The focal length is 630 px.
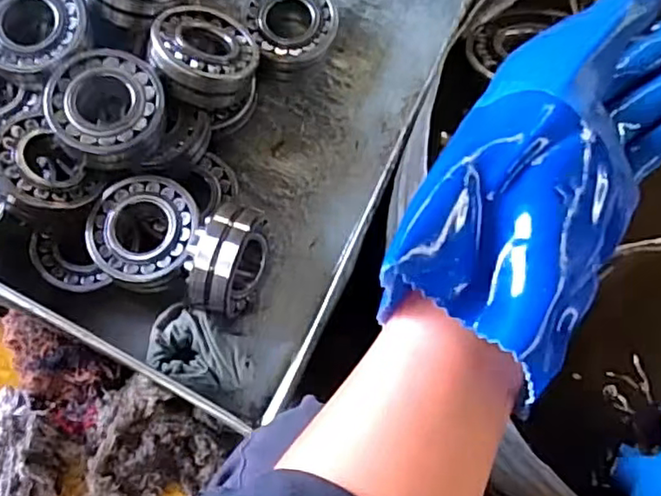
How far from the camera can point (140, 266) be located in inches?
23.70

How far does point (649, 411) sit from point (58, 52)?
617mm

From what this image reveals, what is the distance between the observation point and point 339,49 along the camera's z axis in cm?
76.6

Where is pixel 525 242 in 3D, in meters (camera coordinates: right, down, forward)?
(0.082, -0.002, 0.272)

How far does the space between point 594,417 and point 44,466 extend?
0.574 metres

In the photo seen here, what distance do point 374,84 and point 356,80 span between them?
0.075ft

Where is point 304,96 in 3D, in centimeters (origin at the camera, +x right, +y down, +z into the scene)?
(-3.2, -18.0, 75.0)

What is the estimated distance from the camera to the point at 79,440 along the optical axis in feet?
2.352

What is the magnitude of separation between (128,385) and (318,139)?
36.0 cm

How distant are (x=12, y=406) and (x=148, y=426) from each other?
15.7 cm

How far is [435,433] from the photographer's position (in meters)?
0.262

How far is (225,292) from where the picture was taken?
58.7 cm

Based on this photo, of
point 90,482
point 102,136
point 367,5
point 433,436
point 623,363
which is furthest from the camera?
point 367,5

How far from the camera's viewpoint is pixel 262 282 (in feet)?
2.238

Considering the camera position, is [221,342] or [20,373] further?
[20,373]

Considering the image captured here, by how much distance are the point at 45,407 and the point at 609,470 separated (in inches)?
23.09

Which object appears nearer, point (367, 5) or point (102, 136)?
point (102, 136)

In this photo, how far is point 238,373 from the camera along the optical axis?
24.06 inches

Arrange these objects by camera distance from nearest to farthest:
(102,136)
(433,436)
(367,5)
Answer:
(433,436) → (102,136) → (367,5)

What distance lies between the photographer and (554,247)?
272mm

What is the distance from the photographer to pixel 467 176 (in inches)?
10.77

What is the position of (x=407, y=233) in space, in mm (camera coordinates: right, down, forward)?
(30, -6, 253)

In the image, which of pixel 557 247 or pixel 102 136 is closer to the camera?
pixel 557 247
